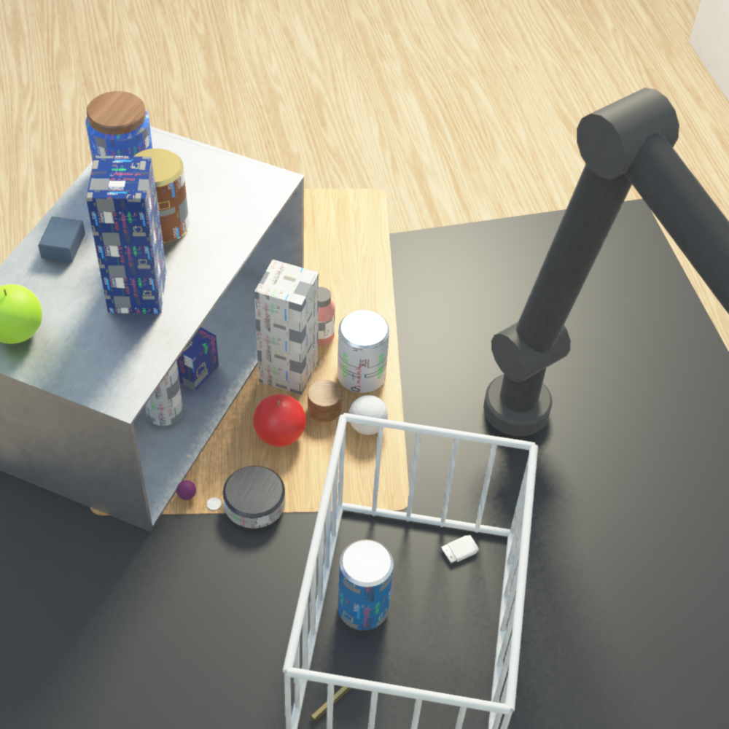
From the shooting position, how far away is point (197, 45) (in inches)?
147.38

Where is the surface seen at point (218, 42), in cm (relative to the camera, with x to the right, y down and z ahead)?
(-45.8, -100.8, 375.7)

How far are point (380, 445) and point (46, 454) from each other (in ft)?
1.462

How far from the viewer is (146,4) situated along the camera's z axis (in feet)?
12.699

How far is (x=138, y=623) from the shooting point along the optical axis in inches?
60.59

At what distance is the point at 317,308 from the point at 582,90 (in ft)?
7.279

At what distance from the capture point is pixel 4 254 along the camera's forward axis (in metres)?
3.141

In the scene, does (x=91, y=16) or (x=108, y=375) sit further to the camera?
(x=91, y=16)

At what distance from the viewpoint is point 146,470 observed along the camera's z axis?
168.0 cm

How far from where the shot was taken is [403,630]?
1547 millimetres

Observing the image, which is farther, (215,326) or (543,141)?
(543,141)

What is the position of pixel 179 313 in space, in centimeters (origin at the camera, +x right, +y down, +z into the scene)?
(-23.9, -6.6, 155.0)

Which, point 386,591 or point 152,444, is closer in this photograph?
point 386,591

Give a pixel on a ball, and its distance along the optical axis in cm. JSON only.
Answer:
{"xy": [368, 409], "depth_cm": 170.2}

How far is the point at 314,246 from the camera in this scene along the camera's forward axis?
6.498 feet

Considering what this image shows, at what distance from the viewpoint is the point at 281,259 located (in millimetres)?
1871

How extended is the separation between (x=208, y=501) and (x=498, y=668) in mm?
455

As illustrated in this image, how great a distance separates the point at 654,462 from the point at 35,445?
34.08 inches

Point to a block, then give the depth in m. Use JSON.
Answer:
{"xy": [61, 239], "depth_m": 1.588}
